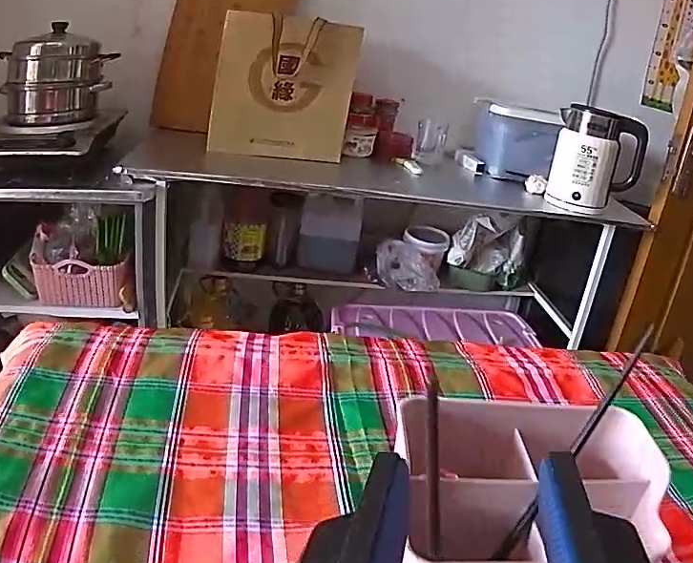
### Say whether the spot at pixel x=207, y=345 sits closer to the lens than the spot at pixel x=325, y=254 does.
Yes

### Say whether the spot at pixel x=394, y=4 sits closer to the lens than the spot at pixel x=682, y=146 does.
No

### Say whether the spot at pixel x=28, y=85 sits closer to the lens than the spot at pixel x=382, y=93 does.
Yes

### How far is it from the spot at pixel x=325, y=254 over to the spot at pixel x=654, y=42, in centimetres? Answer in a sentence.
The 3D distance between the spot at pixel x=325, y=254 and the spot at pixel x=654, y=42 comes to 119 cm.

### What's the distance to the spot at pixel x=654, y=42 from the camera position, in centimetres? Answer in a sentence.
Seen from the camera, the spot at pixel x=654, y=42 lies at a depth of 153 cm.

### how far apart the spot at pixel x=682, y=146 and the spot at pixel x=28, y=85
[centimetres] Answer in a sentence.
The vector from the spot at pixel x=682, y=146 to the spot at pixel x=28, y=85 has a length of 151 cm.

